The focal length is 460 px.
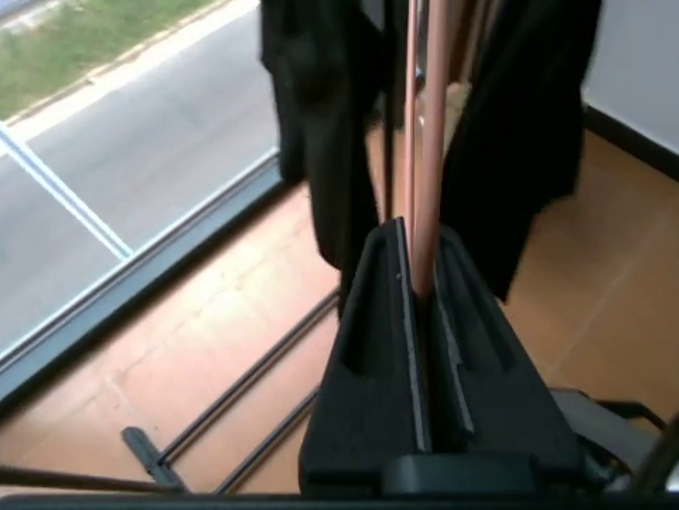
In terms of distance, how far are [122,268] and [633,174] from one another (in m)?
1.59

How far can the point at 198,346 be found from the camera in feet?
4.12

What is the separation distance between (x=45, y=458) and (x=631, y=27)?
1.90 metres

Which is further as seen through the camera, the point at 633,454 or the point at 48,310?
the point at 48,310

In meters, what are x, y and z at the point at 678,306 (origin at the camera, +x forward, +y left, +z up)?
(1.220, -0.956, -0.146)

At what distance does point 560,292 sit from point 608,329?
0.519 ft

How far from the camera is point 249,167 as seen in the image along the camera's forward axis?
4.859 ft

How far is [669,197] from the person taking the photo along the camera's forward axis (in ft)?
4.57

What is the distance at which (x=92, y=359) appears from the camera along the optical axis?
49.43 inches

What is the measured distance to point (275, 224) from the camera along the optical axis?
4.680 feet

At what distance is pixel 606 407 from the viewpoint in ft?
3.07

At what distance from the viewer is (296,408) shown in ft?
3.78

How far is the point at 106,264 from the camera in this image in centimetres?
128.4

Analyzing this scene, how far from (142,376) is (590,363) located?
1.17 meters

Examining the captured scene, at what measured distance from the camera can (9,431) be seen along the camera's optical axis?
1.18 metres

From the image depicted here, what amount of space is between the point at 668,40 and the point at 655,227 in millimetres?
535

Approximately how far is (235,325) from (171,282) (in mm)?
235

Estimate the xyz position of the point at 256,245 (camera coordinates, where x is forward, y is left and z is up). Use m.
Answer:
(1.395, 0.243, 0.028)

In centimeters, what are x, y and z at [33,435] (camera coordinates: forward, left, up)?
(117.2, 73.8, -43.7)
